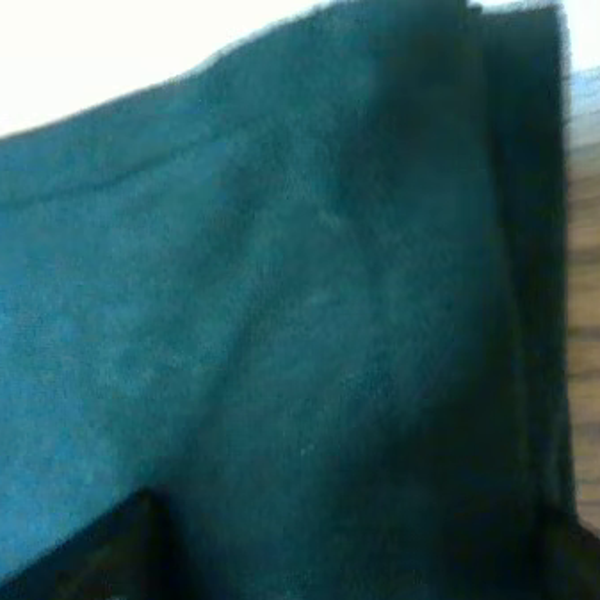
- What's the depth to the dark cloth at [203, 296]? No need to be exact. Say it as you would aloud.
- Nine centimetres
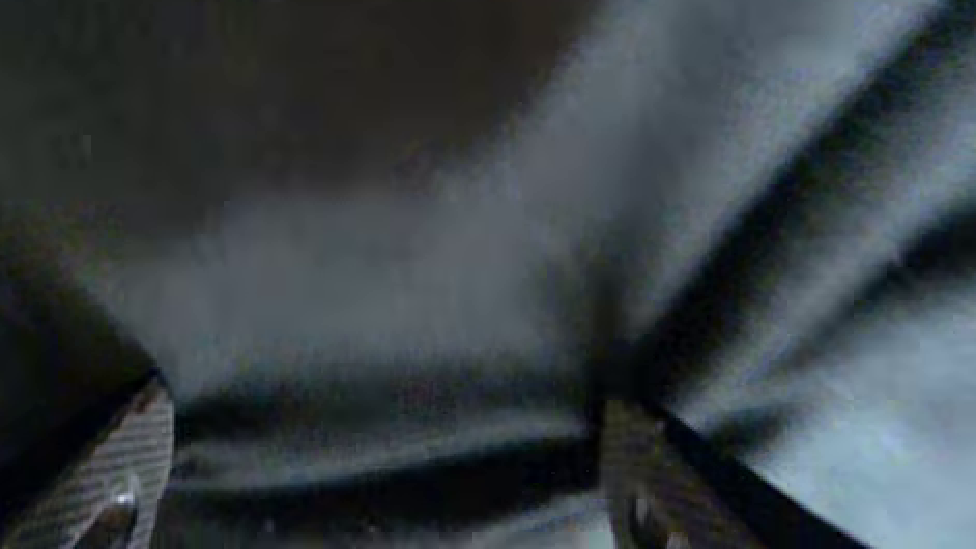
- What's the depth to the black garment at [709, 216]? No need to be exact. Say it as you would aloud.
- Eight centimetres
